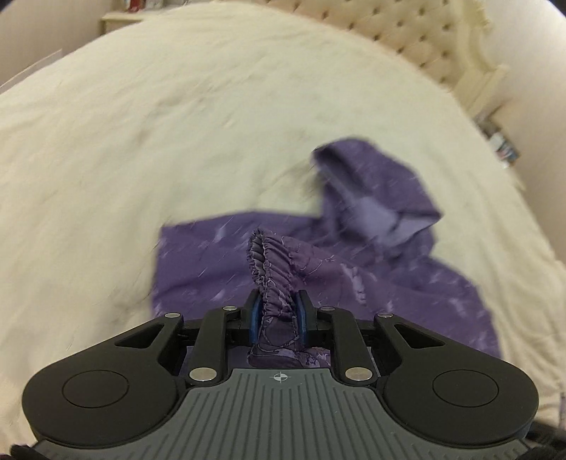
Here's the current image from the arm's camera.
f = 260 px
Query: which one is more distant the spot at pixel (107,289) or the spot at pixel (167,207)
Answer in JSON.
Result: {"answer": "spot at pixel (167,207)"}
Query: closest to cam between the cream bedspread seen at (176,124) and the point seen at (406,32)? Answer in JSON.
Result: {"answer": "cream bedspread"}
Query: Camera distance of the spot at pixel (185,107)? Report lengths in centimetres. A rough figure will do. Answer in JSON.
Result: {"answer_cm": 35}
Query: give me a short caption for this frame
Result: A dark purple patterned garment lies on a cream bedspread in front of a black gripper.
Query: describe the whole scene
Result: A purple garment with a faint pattern is spread on a pale cream bedspread, with part of it bunched up at the tips of a black gripper. The gripper comes in from the bottom edge of the frame. The bedspread has a lighter pattern on it and fills most of the view.
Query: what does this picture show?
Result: It shows a black two-fingered gripper at a crumpled purple garment spread out on a cream-covered bed.
Query: Check if the purple hooded jacket seen at (212,268) is closer to camera than the spot at pixel (411,210). Answer in JSON.
Result: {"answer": true}
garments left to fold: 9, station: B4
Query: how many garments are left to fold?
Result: There are 9 garments left to fold.
